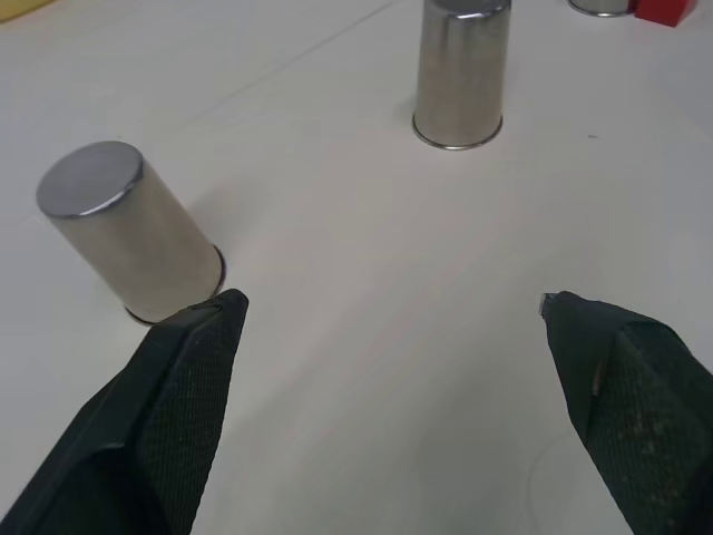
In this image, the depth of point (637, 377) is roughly 7cm.
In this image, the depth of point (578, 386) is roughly 8cm.
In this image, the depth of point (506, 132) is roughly 27cm.
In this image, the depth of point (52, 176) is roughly 18cm.
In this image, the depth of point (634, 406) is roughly 7cm.
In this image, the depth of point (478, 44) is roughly 22cm.
